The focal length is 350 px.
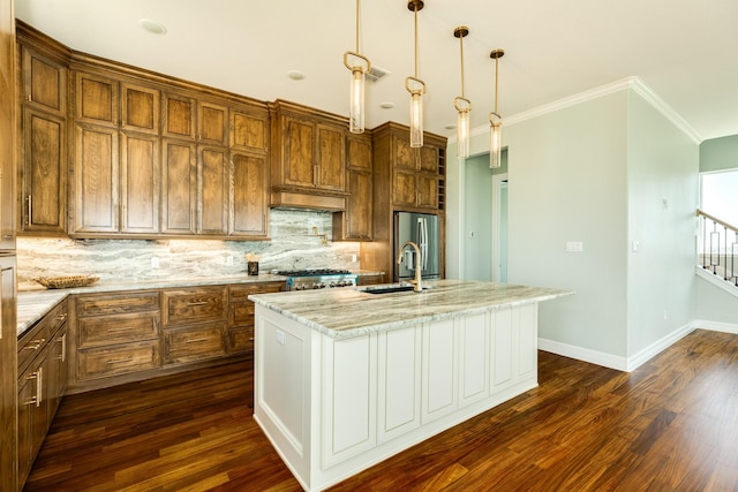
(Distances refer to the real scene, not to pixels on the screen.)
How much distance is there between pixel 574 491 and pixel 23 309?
313 centimetres

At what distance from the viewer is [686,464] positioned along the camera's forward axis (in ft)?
6.48

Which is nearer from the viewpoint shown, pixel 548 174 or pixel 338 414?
pixel 338 414

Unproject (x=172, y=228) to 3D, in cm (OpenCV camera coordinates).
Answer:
(-190, -17, 339)

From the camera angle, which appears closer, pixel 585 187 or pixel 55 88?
pixel 55 88

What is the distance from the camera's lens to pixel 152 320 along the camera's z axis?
3125 mm

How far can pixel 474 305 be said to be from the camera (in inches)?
79.8

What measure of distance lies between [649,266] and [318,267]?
12.3 ft

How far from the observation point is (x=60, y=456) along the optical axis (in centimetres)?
201

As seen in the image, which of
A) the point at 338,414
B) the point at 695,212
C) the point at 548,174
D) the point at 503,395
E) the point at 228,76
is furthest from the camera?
the point at 695,212

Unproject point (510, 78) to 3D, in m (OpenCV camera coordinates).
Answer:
(1.31, -1.55, 3.26)

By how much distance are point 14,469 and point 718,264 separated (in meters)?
7.95

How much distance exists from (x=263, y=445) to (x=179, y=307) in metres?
1.69

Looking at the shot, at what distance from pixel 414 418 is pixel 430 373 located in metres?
0.28

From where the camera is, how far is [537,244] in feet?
13.1

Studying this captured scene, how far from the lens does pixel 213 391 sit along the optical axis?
9.53ft

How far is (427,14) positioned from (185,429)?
3203 millimetres

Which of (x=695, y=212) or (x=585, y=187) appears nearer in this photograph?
(x=585, y=187)

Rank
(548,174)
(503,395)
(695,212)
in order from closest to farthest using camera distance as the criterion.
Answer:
1. (503,395)
2. (548,174)
3. (695,212)

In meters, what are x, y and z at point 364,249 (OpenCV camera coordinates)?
(-0.06, 0.05, 4.95)

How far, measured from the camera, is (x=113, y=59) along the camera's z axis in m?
2.99

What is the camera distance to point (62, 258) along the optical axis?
124 inches

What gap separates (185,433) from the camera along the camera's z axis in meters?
2.26
